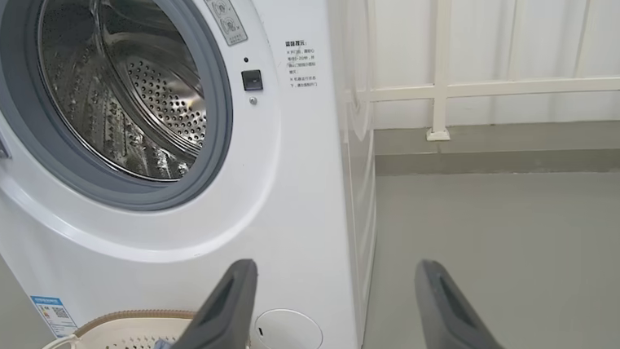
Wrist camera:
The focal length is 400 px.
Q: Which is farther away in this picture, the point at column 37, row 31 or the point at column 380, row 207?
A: the point at column 380, row 207
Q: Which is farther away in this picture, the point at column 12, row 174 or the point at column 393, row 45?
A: the point at column 393, row 45
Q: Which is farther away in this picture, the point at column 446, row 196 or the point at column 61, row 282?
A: the point at column 446, row 196
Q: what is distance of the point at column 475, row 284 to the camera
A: around 30.4 in
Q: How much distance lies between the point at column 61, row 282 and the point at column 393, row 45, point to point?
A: around 41.4 in
